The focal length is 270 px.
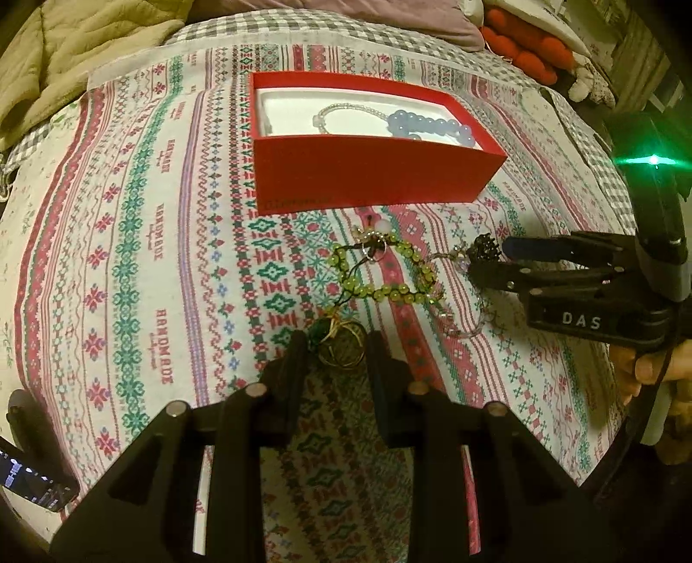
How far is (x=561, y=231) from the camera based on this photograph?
0.21 meters

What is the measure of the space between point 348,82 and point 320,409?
218mm

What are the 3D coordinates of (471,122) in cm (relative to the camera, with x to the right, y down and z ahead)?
(11.6, -12.8, 17.9)

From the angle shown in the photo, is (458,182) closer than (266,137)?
No

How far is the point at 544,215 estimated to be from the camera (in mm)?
216

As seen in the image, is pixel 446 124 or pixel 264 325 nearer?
pixel 264 325

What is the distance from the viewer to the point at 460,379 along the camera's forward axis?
0.13 meters

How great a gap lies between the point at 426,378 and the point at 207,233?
0.482 feet

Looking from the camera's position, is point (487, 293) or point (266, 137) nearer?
point (266, 137)

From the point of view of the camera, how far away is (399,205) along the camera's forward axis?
0.602 feet

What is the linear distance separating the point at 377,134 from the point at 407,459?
0.20m

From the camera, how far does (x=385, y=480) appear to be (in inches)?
3.91

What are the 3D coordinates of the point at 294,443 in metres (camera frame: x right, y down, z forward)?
(-0.018, 0.075, 0.100)

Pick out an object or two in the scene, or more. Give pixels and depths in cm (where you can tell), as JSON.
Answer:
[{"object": "green bead bracelet", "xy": [381, 273]}, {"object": "gold ring", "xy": [344, 344]}, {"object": "patterned cloth", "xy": [130, 243], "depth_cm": 13.0}, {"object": "red box", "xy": [372, 178], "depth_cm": 15.1}]

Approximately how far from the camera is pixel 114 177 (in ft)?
0.48

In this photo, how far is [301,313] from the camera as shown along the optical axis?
0.441ft

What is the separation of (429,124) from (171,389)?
243 millimetres

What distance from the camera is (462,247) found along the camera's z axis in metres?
0.18
